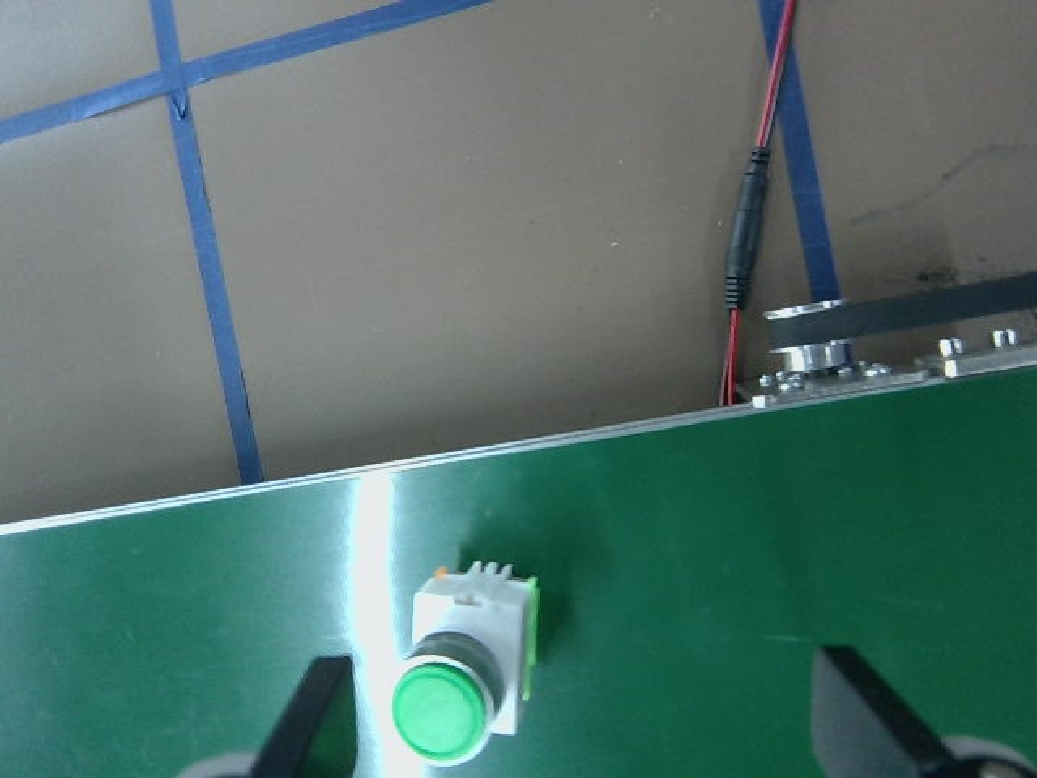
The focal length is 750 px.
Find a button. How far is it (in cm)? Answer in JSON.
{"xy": [467, 679], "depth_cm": 20.4}
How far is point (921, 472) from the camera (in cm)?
21.4
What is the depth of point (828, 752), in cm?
13.8
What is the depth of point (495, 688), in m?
0.213
